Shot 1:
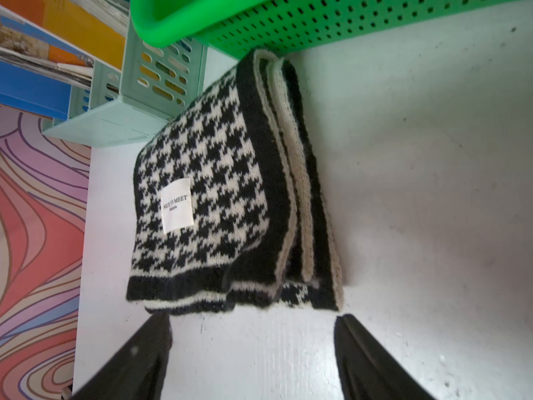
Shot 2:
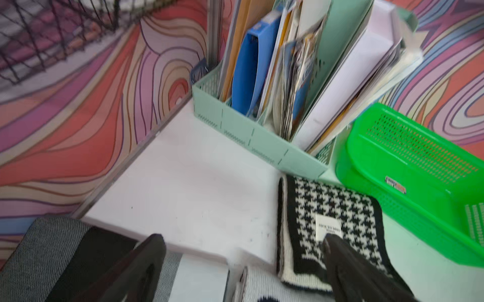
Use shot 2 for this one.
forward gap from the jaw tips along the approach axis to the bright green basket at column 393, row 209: 202 millimetres.
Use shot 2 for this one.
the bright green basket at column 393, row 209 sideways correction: 321 millimetres to the right.
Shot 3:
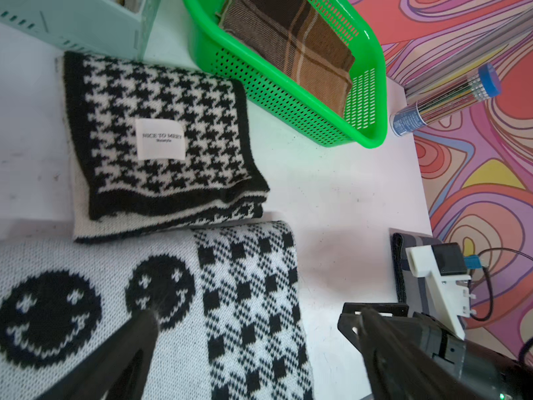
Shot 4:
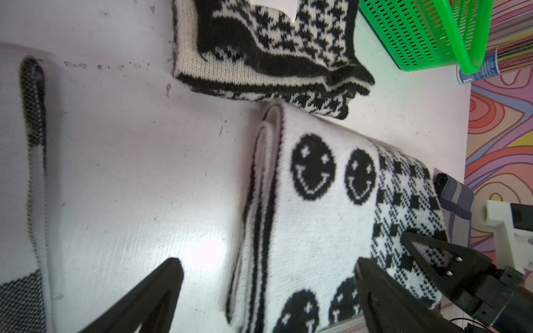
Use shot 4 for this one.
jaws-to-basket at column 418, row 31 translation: 222 millimetres to the right, then 128 millimetres up, then 263 millimetres forward.
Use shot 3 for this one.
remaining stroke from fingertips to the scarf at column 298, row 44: 410 millimetres.
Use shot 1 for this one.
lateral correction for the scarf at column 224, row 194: Left.
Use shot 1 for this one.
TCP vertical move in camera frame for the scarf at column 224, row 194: Up.
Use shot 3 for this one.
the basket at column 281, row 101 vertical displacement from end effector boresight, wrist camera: 57 millimetres up.
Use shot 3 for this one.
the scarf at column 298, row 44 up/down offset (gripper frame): 135 millimetres up.
